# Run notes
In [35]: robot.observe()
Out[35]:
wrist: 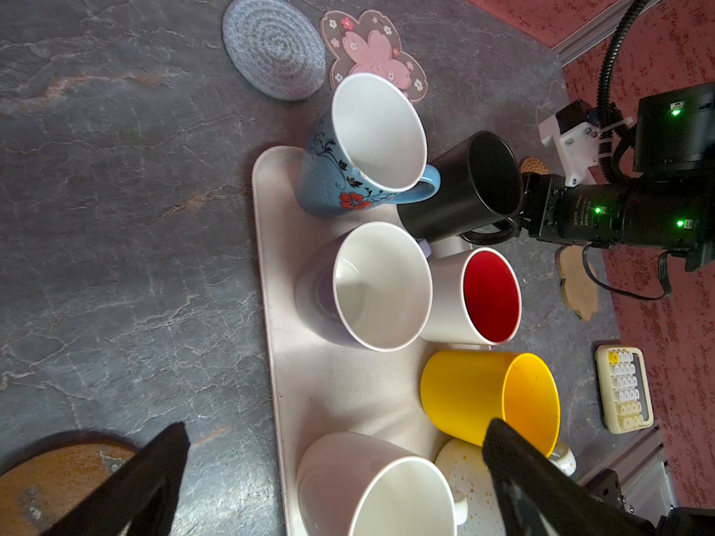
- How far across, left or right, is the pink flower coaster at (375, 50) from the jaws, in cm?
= right 5
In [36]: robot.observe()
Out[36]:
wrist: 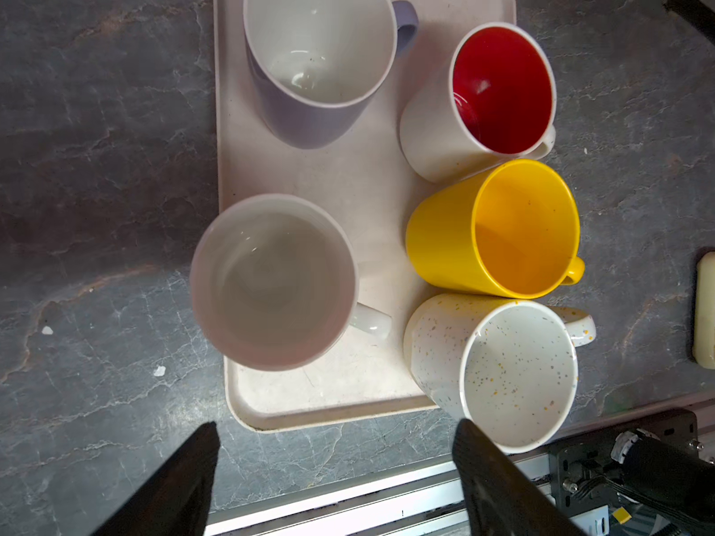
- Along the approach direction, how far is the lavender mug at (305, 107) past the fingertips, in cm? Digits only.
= 13
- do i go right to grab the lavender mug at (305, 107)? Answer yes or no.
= no
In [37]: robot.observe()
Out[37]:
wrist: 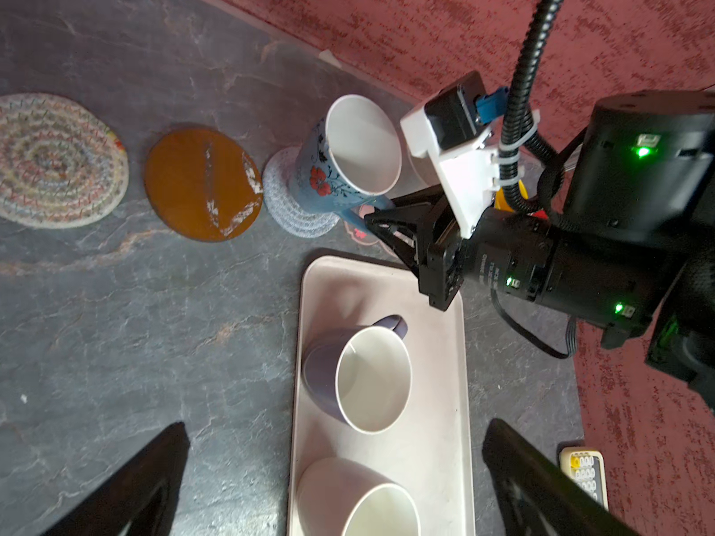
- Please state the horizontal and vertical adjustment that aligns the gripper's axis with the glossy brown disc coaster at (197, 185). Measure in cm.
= left 13, up 2
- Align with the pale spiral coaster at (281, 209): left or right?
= left
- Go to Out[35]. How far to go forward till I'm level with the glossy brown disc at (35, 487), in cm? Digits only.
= 4
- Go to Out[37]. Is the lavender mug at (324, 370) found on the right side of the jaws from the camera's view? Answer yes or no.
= no
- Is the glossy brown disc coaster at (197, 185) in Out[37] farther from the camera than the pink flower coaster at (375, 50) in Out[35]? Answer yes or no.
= no
